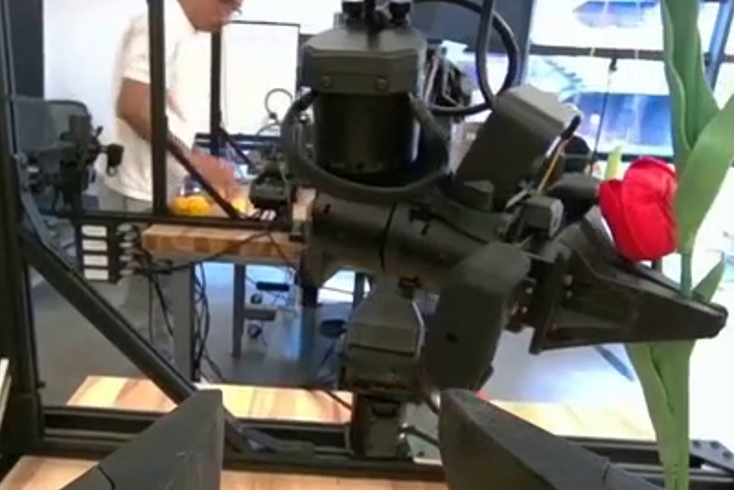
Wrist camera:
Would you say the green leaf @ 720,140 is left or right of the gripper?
Right, no doubt.
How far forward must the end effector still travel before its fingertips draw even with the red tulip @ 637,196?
Still 16.7 cm.
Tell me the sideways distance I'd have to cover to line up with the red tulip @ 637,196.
14.2 cm to the right, more or less.
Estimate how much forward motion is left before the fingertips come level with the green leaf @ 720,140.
14.8 cm more.
